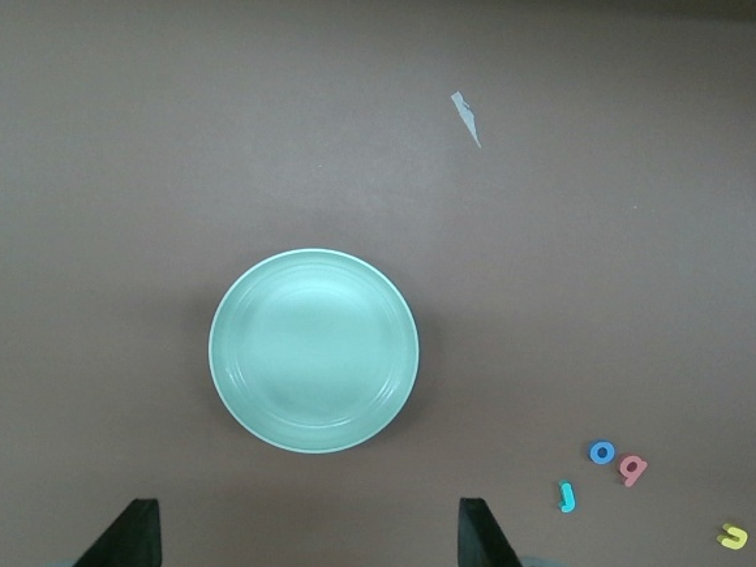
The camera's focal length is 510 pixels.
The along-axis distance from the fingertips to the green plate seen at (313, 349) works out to 0.34 meters.
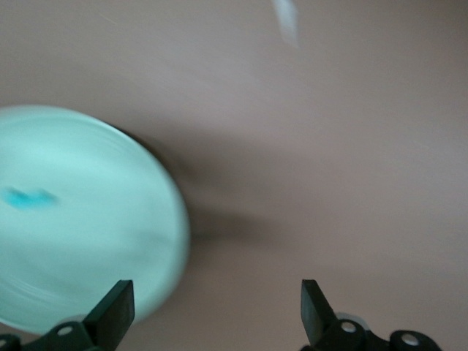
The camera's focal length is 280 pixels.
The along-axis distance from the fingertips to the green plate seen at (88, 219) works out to 0.09 meters.
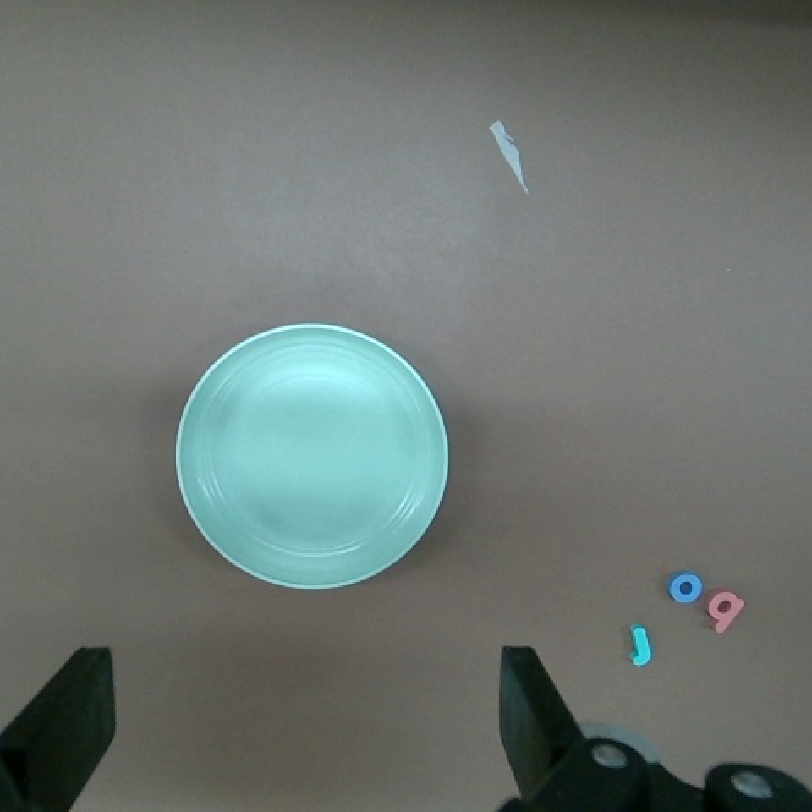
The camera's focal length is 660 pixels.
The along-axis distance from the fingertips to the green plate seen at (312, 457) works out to 0.34 meters.
